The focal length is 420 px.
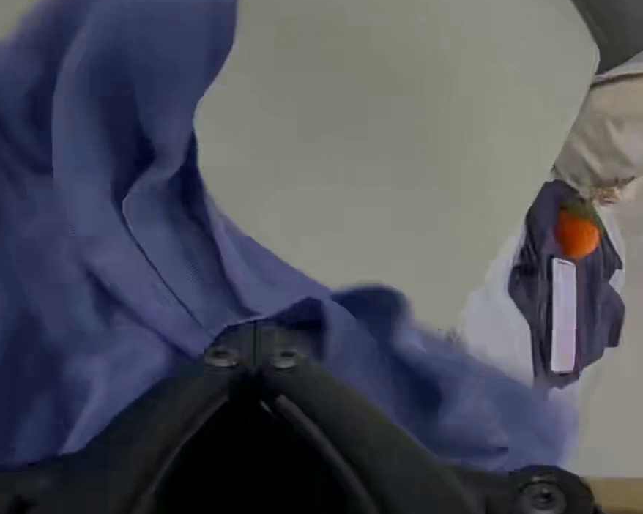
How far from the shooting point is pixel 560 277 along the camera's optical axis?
521mm

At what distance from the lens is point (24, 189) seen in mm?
97

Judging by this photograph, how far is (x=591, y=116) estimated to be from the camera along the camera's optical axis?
52.3 centimetres

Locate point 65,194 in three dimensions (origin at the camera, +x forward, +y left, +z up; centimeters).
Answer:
(9.9, 7.0, 1.4)

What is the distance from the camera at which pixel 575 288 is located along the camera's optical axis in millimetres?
541

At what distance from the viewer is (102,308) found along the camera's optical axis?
108 millimetres

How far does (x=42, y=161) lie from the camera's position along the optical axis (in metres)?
0.098

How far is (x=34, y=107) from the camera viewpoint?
0.092 metres

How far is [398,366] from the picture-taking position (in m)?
0.130

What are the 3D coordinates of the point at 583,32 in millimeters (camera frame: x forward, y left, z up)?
(466, -391, 283)

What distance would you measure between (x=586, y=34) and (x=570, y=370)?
466 mm

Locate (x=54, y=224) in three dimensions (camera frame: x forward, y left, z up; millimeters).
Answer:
(101, 74, 6)

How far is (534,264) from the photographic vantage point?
504mm

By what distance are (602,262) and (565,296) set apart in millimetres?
187

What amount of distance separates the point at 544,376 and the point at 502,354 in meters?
0.095

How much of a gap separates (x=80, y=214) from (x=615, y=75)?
2.352 feet
